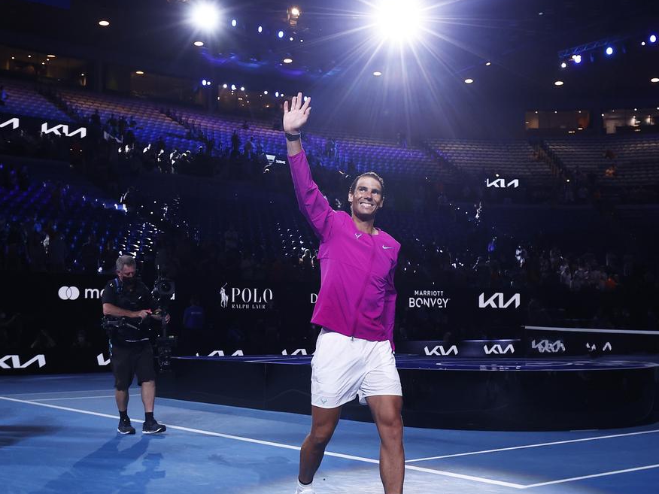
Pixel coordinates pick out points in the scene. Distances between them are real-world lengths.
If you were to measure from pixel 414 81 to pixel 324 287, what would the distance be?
3553 cm

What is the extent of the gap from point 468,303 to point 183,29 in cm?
1689

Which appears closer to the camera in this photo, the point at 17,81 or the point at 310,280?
the point at 310,280

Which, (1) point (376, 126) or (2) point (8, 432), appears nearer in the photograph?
(2) point (8, 432)

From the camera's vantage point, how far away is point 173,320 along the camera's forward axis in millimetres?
16940

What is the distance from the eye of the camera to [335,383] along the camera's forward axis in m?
4.35

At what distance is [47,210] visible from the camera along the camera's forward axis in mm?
20106

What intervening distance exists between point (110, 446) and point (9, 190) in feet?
47.0

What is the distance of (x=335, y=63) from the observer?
35704 mm

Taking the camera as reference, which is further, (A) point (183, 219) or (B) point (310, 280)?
(A) point (183, 219)

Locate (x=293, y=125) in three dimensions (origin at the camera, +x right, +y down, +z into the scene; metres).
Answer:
(-0.19, -0.65, 4.41)

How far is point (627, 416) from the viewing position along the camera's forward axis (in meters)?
9.16

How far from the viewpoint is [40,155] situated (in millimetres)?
23106

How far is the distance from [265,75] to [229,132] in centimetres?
527

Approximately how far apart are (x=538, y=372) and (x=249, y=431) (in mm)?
3180

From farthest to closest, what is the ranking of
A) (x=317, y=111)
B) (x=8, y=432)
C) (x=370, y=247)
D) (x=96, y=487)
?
(x=317, y=111) → (x=8, y=432) → (x=96, y=487) → (x=370, y=247)

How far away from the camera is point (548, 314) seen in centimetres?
2188

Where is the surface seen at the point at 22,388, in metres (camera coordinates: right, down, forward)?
(-5.00, 2.30, 13.22)

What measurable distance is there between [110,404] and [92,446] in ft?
12.0

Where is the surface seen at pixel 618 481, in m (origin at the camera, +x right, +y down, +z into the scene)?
(2.17, 1.76, 6.05)

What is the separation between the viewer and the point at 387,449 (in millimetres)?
4261

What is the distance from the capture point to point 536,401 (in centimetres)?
884

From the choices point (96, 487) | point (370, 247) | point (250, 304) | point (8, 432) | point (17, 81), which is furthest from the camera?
point (17, 81)
